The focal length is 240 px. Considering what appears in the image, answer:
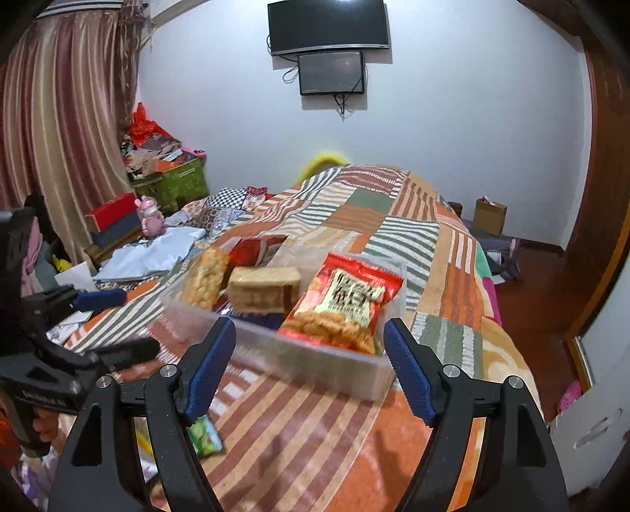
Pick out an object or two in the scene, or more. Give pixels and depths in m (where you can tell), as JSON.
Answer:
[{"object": "quilt-covered bed", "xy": [394, 221], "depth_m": 0.500}, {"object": "pink toy", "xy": [150, 215], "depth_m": 0.964}, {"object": "white cabinet", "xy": [591, 414]}]

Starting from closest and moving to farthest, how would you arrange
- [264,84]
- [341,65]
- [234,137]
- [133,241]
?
[133,241], [341,65], [264,84], [234,137]

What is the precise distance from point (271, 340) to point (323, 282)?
72 millimetres

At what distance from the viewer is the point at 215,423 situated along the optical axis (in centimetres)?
17.9

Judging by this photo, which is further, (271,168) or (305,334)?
(271,168)

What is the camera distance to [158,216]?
101.4cm

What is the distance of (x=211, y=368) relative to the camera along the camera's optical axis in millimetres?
82

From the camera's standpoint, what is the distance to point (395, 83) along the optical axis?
1102 millimetres

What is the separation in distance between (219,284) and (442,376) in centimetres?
24.1

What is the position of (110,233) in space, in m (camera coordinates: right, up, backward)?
(-0.956, 0.134, -0.894)

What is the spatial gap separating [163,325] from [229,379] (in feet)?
0.490

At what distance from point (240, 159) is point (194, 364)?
1820mm

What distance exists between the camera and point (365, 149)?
1.410 m

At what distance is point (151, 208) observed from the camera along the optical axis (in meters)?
0.964

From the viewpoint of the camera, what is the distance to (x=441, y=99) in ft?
3.503

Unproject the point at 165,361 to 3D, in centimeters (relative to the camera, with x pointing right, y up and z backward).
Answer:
(-17.3, -12.2, -24.3)

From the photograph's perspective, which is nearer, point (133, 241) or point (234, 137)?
point (133, 241)

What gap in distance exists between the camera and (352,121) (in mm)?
1324
